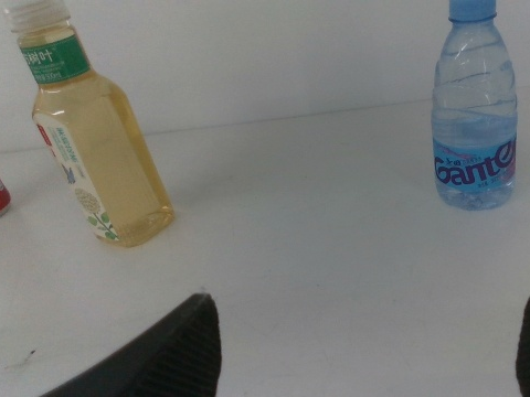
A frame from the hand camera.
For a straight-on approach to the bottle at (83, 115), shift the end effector 20 centimetres left and 0 centimetres up.
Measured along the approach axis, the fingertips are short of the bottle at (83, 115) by 27 centimetres.
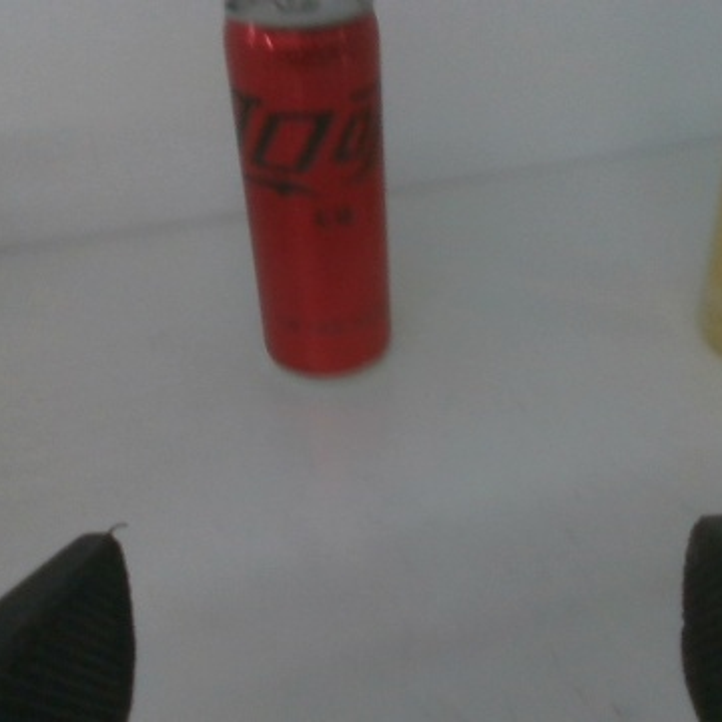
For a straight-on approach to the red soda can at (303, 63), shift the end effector 3 centimetres left and 5 centimetres up.
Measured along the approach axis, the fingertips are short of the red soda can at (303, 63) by 22 centimetres.
